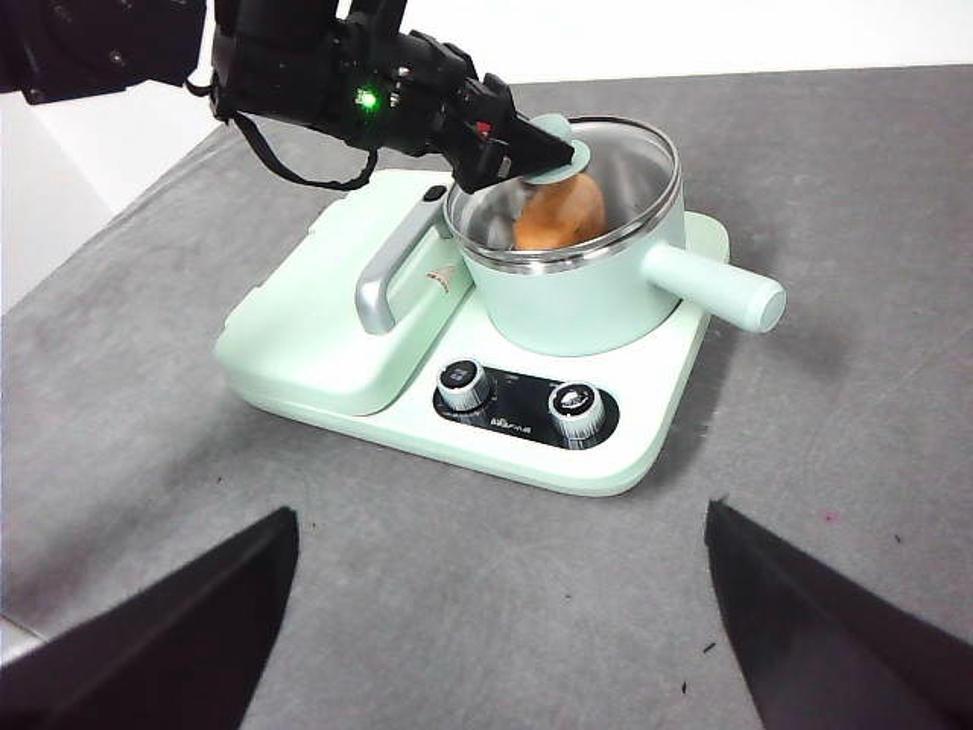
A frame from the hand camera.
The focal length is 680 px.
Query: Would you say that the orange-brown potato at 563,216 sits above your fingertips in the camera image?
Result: yes
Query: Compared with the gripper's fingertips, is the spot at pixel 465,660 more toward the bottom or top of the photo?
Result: bottom
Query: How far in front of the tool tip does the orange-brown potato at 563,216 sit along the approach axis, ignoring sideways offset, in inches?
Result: 13.6
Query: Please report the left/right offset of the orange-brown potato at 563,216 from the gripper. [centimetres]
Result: right: 4.2
